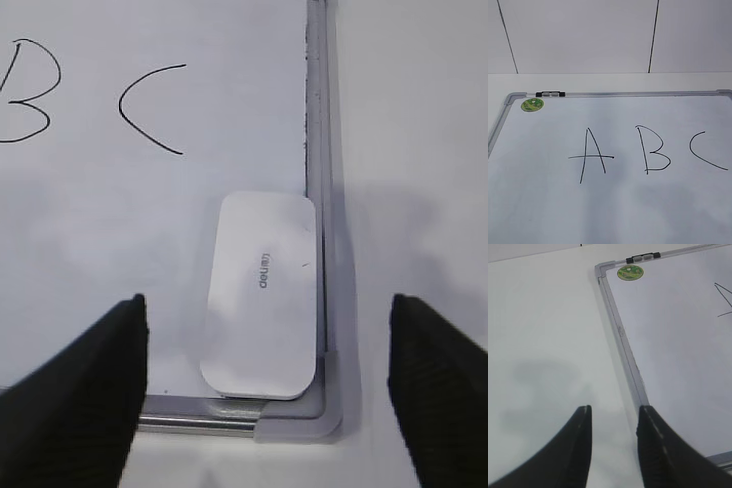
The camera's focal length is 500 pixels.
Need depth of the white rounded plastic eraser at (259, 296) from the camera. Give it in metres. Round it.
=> 0.29 meters
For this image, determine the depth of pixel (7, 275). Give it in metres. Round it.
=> 0.33 meters
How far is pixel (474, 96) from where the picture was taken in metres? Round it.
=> 0.43 meters
